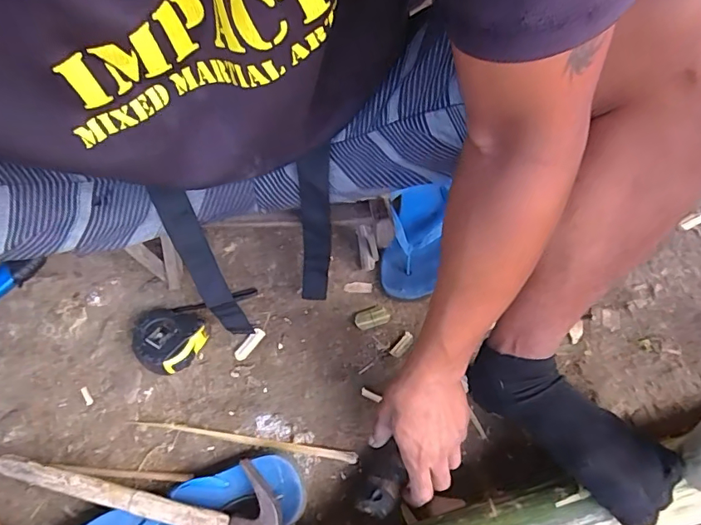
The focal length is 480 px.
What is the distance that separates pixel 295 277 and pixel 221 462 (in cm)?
25.9

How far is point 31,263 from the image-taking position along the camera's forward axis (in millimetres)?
678

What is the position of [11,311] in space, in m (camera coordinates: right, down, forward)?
(-0.467, 0.067, 0.666)

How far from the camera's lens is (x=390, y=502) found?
1.633ft

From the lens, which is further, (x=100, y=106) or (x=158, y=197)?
(x=158, y=197)

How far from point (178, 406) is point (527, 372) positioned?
0.41 meters

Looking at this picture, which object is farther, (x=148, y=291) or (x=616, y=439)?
(x=148, y=291)

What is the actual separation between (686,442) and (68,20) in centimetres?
57.2

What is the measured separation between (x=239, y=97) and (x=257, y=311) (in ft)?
1.35

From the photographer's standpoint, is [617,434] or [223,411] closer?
[617,434]

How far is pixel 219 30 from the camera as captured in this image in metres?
0.25

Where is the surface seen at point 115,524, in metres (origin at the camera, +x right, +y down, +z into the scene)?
(-0.248, 0.277, 0.511)

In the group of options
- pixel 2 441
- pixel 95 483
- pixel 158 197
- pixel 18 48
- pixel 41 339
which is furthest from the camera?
pixel 41 339

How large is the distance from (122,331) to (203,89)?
469mm

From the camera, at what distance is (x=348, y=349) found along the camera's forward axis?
2.087 ft

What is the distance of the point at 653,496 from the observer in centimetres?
42.6

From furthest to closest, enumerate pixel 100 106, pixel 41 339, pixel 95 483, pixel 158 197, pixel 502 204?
pixel 41 339 > pixel 95 483 > pixel 158 197 > pixel 502 204 > pixel 100 106

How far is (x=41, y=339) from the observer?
64.8 cm

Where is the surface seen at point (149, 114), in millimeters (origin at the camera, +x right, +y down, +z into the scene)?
(-117, -86, 280)

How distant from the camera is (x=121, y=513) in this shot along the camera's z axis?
0.52 m

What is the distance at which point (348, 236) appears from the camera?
2.338 feet

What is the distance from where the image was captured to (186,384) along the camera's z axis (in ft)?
2.03

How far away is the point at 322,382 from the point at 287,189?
25.8 cm
